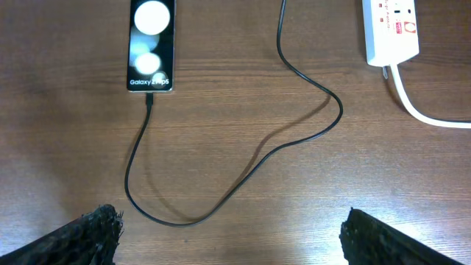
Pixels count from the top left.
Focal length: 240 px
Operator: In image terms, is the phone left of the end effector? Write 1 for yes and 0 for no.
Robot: 1
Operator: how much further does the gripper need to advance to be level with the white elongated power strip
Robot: 29.6 cm.
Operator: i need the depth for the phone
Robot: The camera is 36.6 cm from the phone.
